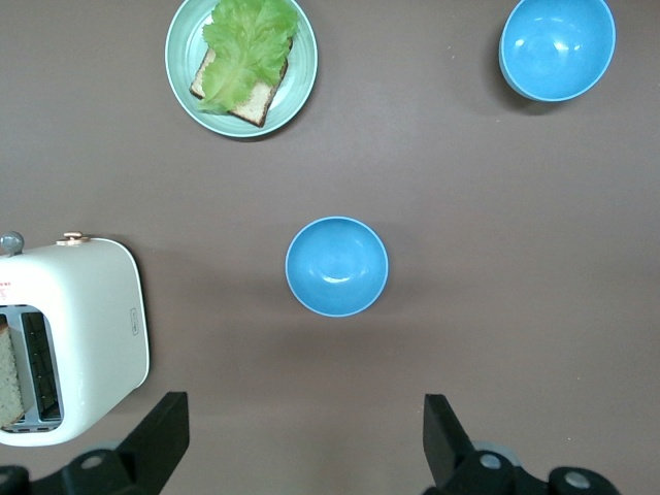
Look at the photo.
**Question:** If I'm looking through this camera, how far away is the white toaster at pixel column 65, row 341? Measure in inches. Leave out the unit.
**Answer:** 16.9

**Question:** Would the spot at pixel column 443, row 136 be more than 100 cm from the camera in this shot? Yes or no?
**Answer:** no

